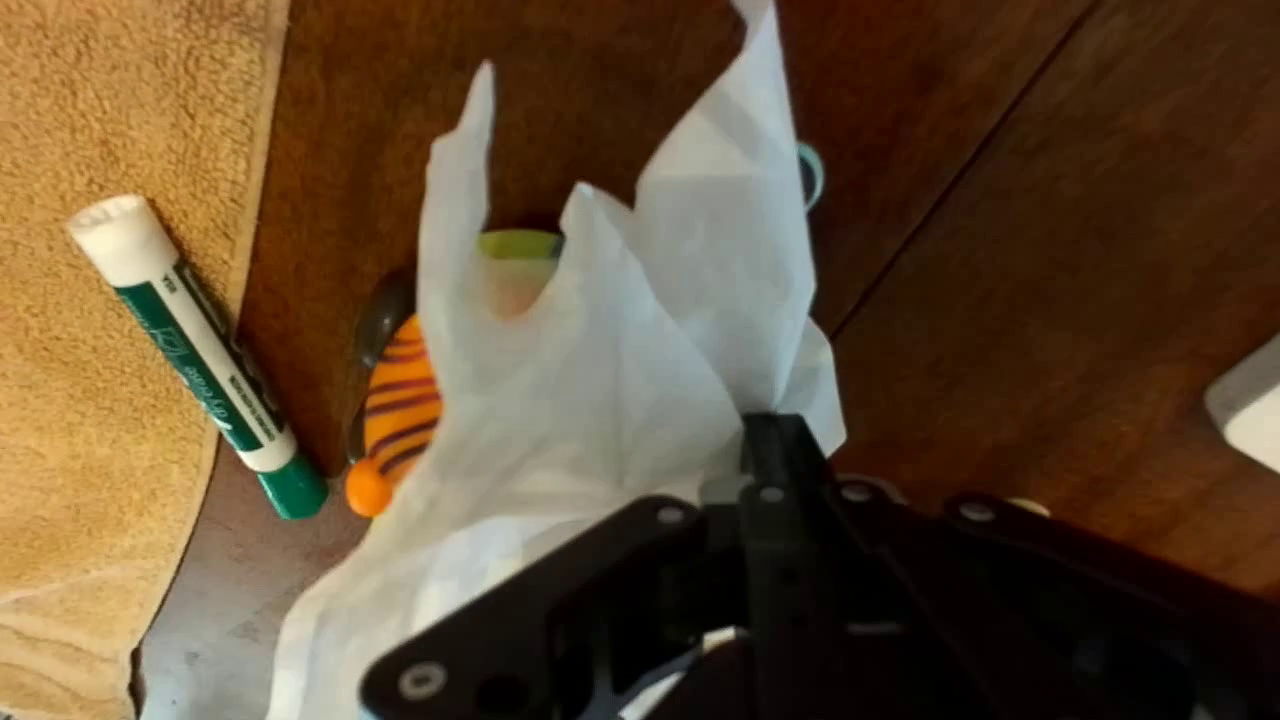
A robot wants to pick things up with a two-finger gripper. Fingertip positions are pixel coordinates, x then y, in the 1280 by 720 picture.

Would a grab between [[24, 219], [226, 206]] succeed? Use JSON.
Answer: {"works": false, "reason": "off_balance"}

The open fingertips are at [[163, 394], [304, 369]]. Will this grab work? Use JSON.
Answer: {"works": true}

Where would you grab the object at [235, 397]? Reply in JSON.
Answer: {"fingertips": [[178, 384], [285, 382]]}

